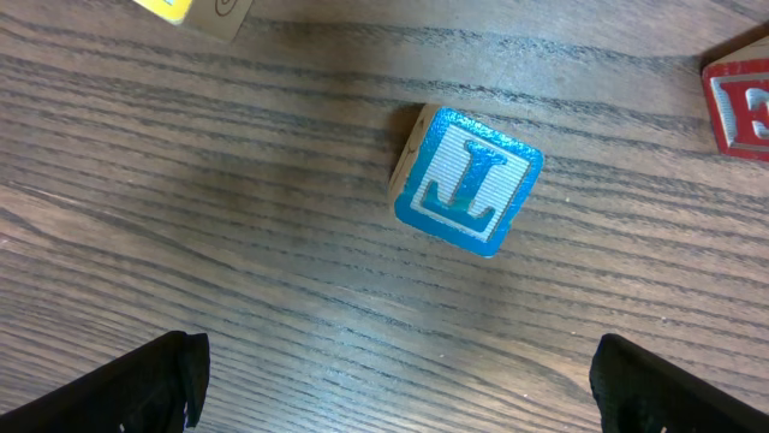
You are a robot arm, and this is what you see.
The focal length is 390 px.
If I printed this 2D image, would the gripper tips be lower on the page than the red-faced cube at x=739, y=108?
yep
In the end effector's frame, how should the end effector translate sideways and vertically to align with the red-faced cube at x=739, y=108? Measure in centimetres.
10.1 to the right; 5.2 up
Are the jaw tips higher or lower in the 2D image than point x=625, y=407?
higher
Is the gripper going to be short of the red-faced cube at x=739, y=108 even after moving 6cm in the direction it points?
nope
